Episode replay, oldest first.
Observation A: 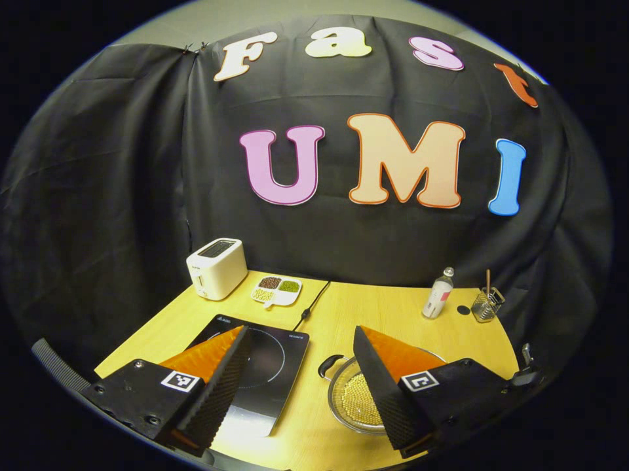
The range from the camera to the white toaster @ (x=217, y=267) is 59.4 centimeters.
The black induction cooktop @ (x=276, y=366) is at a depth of 35.1 centimeters.
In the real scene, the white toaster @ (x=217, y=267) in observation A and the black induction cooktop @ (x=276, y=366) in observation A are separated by 38.7 centimeters, point to point.
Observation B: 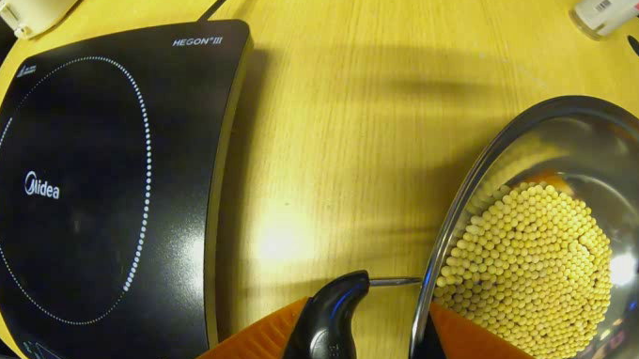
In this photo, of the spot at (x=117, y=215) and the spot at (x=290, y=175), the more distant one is the spot at (x=290, y=175).
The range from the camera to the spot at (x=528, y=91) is 19.2 centimeters.
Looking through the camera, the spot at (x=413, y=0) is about 21.0 centimeters away.
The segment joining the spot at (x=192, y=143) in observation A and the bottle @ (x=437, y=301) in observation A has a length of 105.7 centimeters.
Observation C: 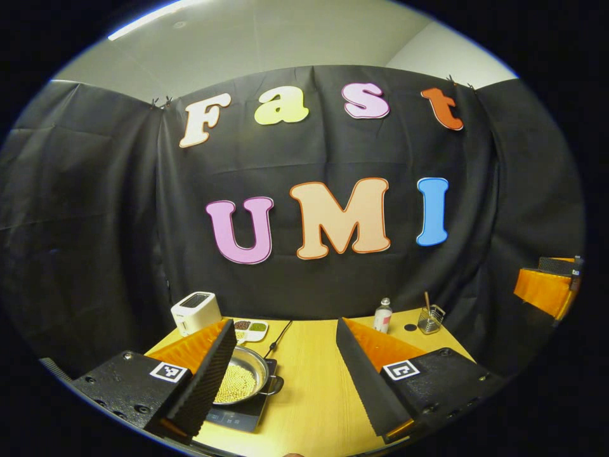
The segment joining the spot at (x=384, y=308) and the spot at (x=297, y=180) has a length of 58.3 centimeters.
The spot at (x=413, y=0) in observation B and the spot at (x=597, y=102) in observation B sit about 18.0 centimeters from each other.
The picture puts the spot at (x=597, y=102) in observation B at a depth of 11.1 centimeters.
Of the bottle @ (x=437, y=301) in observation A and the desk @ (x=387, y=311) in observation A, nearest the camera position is the bottle.
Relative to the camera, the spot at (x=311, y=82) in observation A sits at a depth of 47.7 centimeters.
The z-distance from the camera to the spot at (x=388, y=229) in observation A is 60.5 centimeters.
